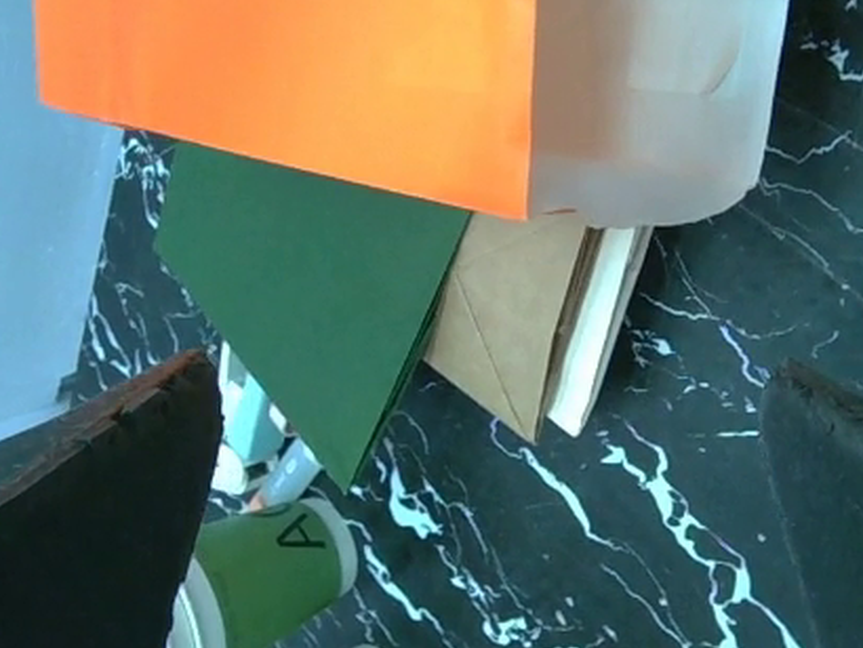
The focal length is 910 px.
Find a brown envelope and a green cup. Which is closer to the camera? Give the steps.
Brown envelope: pixel (510, 295), depth: about 36.4 cm
Green cup: pixel (274, 558), depth: about 48.8 cm
Depths: 36.4 < 48.8
Answer: brown envelope
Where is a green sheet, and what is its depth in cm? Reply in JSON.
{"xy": [306, 257], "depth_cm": 44.2}
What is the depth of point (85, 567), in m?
0.100
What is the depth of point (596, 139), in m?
0.214
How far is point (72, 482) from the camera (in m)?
0.097
